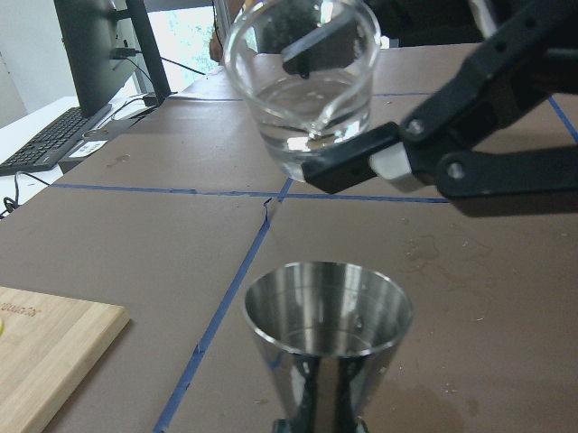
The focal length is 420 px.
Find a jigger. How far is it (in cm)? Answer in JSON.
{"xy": [330, 322], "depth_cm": 16.2}
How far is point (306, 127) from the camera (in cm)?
14.7
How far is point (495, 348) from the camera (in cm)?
33.4
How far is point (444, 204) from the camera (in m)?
0.509
